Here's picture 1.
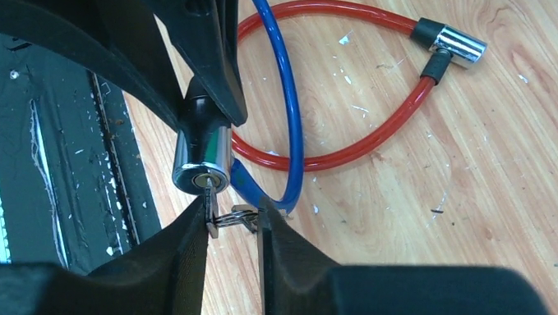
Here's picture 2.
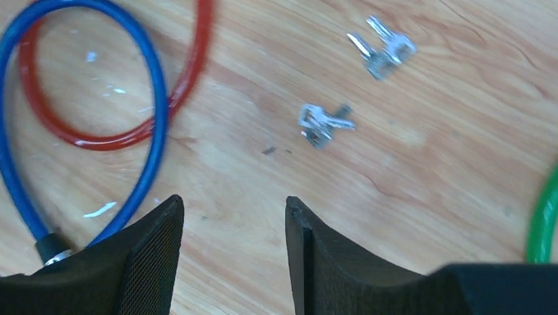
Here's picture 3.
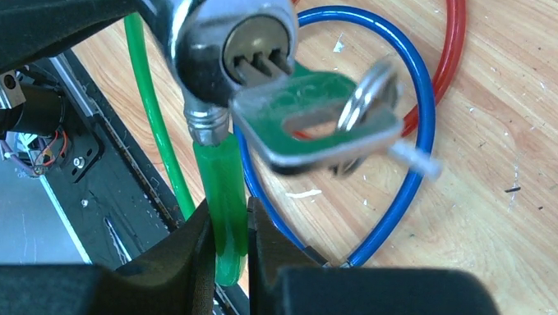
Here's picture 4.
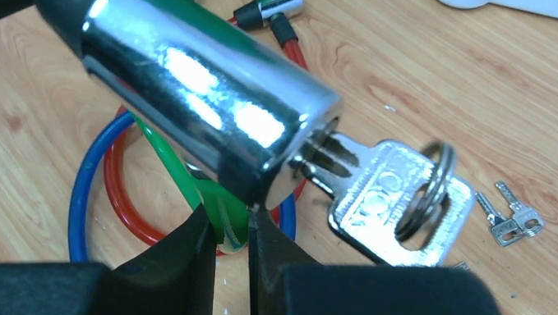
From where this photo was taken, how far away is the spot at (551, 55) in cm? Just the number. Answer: 31.2
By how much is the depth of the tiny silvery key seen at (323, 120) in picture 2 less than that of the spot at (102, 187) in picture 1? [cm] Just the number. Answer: 5.3
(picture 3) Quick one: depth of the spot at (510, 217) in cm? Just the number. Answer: 27.0
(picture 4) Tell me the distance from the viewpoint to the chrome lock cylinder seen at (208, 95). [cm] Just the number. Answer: 8.9
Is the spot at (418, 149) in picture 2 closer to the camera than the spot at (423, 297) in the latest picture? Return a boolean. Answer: false
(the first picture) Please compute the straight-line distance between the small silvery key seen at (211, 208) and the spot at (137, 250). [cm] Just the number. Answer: 4.9
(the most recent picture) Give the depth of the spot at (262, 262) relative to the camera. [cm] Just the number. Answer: 7.9
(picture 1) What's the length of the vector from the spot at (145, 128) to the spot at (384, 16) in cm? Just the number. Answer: 25.1
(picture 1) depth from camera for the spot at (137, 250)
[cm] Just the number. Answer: 8.6
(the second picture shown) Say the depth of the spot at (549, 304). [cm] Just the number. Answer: 3.4
